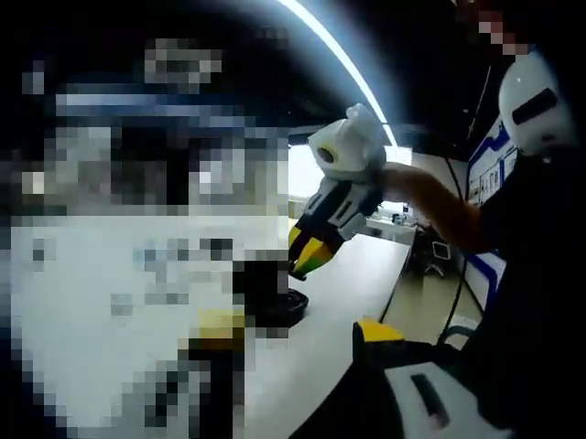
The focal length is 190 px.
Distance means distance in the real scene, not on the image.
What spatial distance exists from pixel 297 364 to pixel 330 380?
0.036m

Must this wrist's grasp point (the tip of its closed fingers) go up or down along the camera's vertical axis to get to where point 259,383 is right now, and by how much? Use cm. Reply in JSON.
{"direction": "down", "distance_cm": 7.7}

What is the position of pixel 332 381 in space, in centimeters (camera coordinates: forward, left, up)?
(12.9, -3.1, -13.4)

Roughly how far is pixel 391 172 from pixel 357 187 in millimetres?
53

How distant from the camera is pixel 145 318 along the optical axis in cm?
15.2

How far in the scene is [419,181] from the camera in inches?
8.58

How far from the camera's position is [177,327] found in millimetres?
159

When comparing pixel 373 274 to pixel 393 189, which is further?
pixel 373 274

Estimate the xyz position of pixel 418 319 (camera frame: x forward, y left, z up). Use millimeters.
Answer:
(1371, -1108, -829)

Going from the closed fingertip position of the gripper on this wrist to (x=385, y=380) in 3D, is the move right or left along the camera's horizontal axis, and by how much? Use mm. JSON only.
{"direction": "right", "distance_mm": 34}

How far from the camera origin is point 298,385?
12.3 centimetres

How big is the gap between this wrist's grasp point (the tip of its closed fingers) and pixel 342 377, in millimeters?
95

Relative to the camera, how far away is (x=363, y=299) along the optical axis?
290mm

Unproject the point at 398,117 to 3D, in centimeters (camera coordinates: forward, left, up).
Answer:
(282.8, -190.3, 211.2)

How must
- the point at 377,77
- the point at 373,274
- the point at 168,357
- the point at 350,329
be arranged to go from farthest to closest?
the point at 377,77
the point at 373,274
the point at 350,329
the point at 168,357

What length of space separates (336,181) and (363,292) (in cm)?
19.9

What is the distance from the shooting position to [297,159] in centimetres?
543.1

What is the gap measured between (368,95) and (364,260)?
2.697m

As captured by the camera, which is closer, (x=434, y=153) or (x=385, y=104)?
(x=385, y=104)

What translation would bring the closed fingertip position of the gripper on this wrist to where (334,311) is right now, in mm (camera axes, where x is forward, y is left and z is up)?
(125, -54, -65)

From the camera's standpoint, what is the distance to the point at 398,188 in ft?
0.724

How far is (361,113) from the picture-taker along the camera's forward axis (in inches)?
6.88

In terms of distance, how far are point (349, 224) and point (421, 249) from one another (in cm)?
317.4

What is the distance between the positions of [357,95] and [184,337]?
3644 mm

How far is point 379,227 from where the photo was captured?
2.185 m

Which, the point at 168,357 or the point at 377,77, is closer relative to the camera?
the point at 168,357

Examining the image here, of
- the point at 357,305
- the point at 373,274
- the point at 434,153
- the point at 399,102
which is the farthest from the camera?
the point at 434,153
